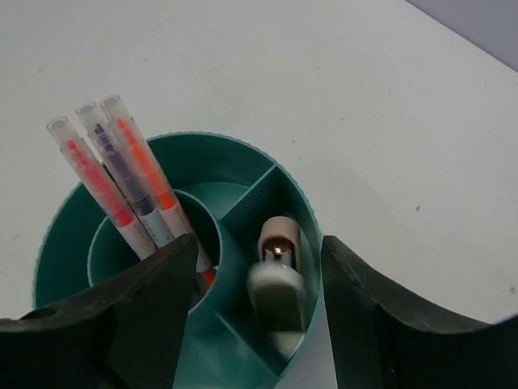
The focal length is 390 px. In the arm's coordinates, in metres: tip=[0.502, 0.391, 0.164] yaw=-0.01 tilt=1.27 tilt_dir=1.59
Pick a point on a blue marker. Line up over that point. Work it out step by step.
Blue marker: pixel (91, 116)
Going straight down, the gripper lands at: (263, 257)
Error right in the image: about -0.059 m
Error up in the image: about 0.043 m
Image right, in the arm's axes = (cos(yaw), sin(yaw)) = (cos(-0.01), sin(-0.01)) = (1.000, -0.010)
Image up, in the arm's axes = (-sin(yaw), cos(yaw)) = (0.010, 1.000)
Move = error right * image right + error up * image up = -0.059 * (1.000, -0.010) + 0.043 * (0.010, 1.000) = (-0.059, 0.044) m
Target = tip + move = (0.502, 0.391) + (-0.059, 0.044) = (0.443, 0.435) m
Length of the move = sqrt((-0.059)^2 + 0.044^2) = 0.074 m
Already lined up (within 0.02 m)? 0.074 >= 0.02, so no
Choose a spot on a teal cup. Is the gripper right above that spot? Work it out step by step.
Teal cup: pixel (229, 186)
Going straight down, the gripper lands at: (263, 257)
Error right in the image: about -0.032 m
Error up in the image: about 0.064 m
Image right, in the arm's axes = (cos(yaw), sin(yaw)) = (cos(-0.01), sin(-0.01)) = (1.000, -0.010)
Image up, in the arm's axes = (-sin(yaw), cos(yaw)) = (0.010, 1.000)
Move = error right * image right + error up * image up = -0.032 * (1.000, -0.010) + 0.064 * (0.010, 1.000) = (-0.031, 0.064) m
Target = tip + move = (0.502, 0.391) + (-0.031, 0.064) = (0.471, 0.455) m
Length of the move = sqrt((-0.031)^2 + 0.064^2) = 0.071 m
Lined up (within 0.02 m)? 0.071 >= 0.02, so no
